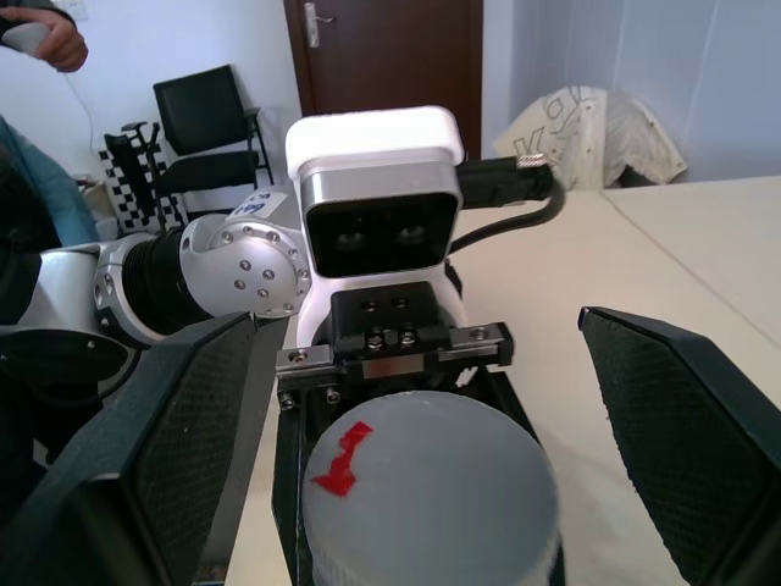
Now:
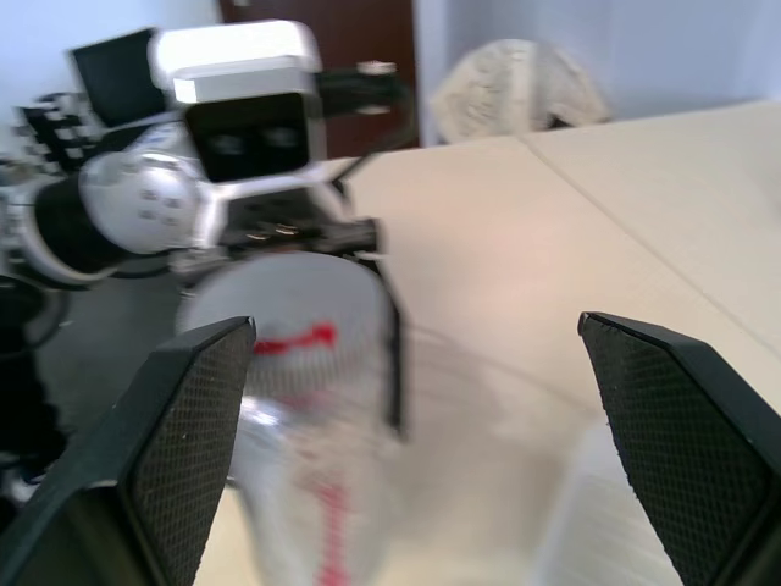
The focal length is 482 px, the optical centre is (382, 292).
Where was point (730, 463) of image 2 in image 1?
on the gripper
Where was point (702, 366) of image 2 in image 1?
on the gripper
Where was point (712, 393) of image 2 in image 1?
on the gripper
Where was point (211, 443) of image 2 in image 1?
on the gripper
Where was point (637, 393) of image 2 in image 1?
on the gripper
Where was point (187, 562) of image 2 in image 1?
on the gripper
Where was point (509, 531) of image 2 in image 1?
out of view
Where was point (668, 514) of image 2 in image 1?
on the gripper
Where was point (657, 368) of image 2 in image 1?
on the gripper
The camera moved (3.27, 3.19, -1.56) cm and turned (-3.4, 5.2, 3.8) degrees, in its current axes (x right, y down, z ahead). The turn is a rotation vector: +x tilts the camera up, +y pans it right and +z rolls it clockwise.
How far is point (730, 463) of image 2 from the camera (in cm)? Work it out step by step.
Match in image 1: it moves with the camera, so can't triangulate
Estimated depth: about 6.0 cm
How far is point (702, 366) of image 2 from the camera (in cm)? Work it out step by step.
Match in image 1: it moves with the camera, so can't triangulate
Estimated depth: about 7.0 cm
